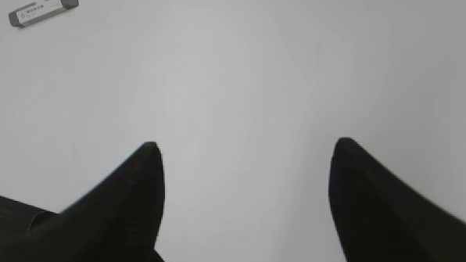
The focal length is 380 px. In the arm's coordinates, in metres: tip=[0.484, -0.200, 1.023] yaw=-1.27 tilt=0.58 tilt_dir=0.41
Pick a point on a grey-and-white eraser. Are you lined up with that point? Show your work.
Grey-and-white eraser: at (37, 11)
Where the gripper would land: (261, 156)
Gap right in the image ≈ -0.214 m
Gap up in the image ≈ 0.140 m
Image right, in the arm's axes = (cos(yaw), sin(yaw)) = (cos(-1.27), sin(-1.27)) = (0.296, -0.955)
Image up, in the arm's axes = (-sin(yaw), cos(yaw)) = (0.955, 0.296)
Move = gap right × image right + gap up × image up = -0.214 × (0.296, -0.955) + 0.140 × (0.955, 0.296) = (0.070, 0.246) m
Target = tip + move = (0.484, -0.200) + (0.070, 0.246) = (0.554, 0.046) m
Length of the move = √(0.070² + 0.246²) = 0.256 m
Lined up (within 0.02 m)? 0.256 ≥ 0.02, so no
